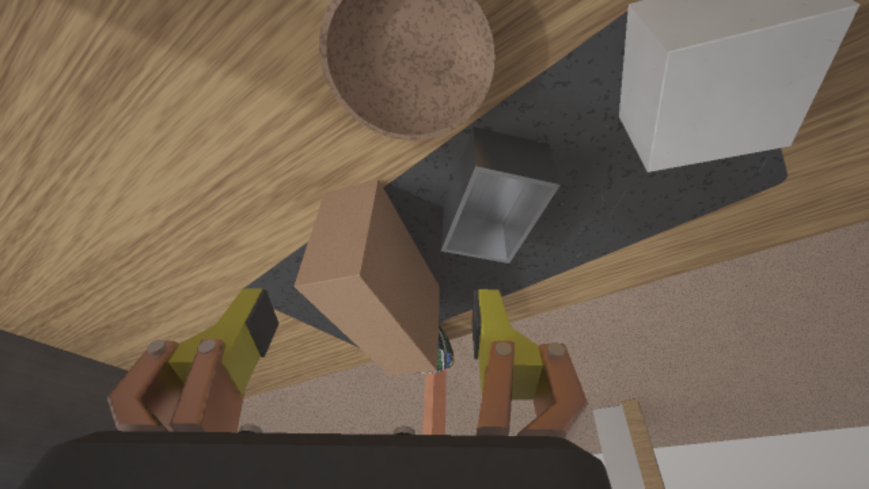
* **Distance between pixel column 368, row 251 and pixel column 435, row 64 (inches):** 6.4
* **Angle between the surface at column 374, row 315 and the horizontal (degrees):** 0
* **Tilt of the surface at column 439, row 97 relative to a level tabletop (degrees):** 38
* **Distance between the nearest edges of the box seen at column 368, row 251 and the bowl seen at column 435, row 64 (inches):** 3.0
